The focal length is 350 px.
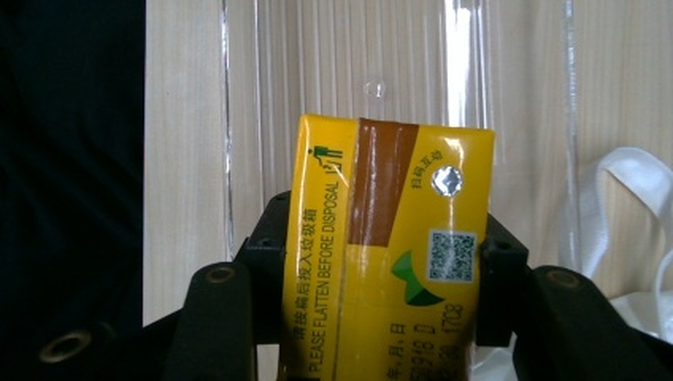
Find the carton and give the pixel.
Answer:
(389,254)

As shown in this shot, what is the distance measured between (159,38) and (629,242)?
33.8 cm

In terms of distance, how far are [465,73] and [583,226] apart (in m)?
0.131

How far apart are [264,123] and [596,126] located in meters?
0.224

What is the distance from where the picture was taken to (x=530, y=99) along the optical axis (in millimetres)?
231

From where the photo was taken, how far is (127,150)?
278mm

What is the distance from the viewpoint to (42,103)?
0.270 m

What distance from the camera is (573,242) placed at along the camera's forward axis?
0.233 m

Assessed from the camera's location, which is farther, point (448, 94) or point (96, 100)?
point (96, 100)

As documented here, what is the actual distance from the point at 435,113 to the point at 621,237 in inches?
6.10

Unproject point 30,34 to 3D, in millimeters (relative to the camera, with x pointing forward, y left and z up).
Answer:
(271, 240, 123)

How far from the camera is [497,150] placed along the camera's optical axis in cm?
22.9

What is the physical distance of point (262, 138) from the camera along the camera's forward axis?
218mm

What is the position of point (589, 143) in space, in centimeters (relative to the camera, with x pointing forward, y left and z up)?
(23.4, -17.3, 3.2)

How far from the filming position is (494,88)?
0.752 feet

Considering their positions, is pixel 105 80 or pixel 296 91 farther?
pixel 105 80

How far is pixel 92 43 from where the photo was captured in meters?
0.270
